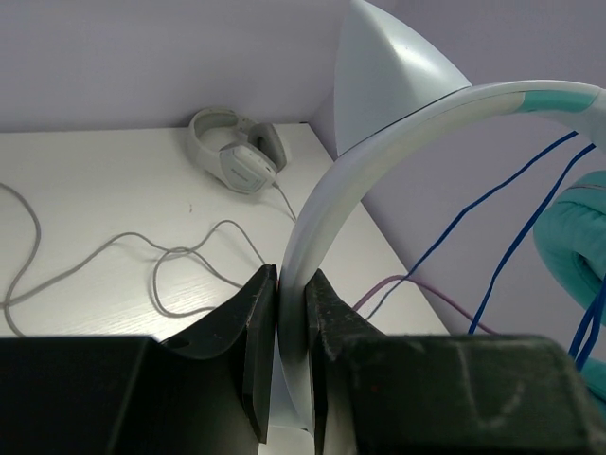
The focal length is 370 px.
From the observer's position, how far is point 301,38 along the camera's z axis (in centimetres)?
73.1

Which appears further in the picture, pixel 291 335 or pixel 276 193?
pixel 276 193

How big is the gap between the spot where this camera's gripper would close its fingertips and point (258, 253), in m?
0.546

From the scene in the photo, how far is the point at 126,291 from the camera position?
52.3cm

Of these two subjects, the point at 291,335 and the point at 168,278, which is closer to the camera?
the point at 291,335

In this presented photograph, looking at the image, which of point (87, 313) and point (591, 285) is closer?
point (591, 285)

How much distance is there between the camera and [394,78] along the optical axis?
0.374 feet

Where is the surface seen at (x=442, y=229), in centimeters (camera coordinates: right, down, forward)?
(31.4, -0.7, 84.7)

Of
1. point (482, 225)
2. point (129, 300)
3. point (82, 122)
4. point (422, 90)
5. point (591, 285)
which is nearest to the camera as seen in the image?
point (422, 90)

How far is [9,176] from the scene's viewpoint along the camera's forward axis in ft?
1.697

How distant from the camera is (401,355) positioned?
33 mm

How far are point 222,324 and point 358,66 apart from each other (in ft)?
0.297

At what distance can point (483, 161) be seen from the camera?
752 millimetres

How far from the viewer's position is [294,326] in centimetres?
12.5

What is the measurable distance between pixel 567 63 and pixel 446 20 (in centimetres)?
24.2

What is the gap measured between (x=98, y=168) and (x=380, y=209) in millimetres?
633

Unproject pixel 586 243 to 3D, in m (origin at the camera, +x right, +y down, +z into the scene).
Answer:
(0.101, 0.004, 0.132)

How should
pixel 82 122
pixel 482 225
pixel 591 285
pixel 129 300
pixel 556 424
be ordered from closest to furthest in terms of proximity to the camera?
pixel 556 424 < pixel 591 285 < pixel 129 300 < pixel 82 122 < pixel 482 225

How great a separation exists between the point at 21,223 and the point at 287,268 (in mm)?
529

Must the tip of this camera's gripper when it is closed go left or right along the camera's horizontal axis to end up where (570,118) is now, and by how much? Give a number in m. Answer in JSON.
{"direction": "right", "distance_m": 0.096}

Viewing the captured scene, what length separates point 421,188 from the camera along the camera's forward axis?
33.74 inches

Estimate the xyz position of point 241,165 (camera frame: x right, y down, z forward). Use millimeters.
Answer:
(-117, -123, 678)

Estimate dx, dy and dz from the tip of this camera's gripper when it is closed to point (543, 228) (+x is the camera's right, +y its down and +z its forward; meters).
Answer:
(0.104, -0.018, 0.002)

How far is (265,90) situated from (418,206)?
438 mm

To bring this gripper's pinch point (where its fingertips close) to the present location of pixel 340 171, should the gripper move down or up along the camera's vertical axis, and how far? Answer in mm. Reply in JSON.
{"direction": "up", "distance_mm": 36}

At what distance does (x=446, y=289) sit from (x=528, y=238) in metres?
0.220

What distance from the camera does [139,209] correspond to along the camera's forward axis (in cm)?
60.1
